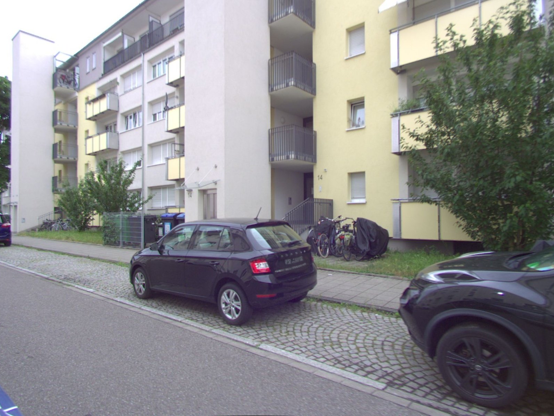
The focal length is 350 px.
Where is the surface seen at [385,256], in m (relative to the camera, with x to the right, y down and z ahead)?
(3.00, 1.31, 9.84)

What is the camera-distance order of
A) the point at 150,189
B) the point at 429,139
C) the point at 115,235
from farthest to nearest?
the point at 150,189, the point at 115,235, the point at 429,139

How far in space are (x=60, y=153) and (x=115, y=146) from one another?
10.9 m

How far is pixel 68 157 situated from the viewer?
28.8m

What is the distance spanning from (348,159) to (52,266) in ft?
35.3

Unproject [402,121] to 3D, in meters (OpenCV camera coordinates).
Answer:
(3.39, -2.28, 9.56)

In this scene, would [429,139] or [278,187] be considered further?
[278,187]

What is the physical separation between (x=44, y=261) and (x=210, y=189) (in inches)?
238

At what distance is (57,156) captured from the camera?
28055 millimetres

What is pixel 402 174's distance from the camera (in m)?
12.3

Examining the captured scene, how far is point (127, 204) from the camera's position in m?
19.9

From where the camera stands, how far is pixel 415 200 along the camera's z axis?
36.9ft

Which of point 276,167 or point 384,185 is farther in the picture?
point 276,167

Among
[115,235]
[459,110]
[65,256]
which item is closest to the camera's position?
[459,110]

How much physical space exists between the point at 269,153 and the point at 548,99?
878cm

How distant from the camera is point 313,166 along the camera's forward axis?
15.9 m

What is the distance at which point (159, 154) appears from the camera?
22.0m

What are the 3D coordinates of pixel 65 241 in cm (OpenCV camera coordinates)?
(-1132, 176, 1789)

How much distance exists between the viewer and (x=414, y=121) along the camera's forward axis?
11305 millimetres

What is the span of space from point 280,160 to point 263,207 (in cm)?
197

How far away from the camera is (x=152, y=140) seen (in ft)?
72.1

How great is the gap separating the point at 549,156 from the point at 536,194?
872mm

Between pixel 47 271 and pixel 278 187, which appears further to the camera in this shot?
pixel 278 187
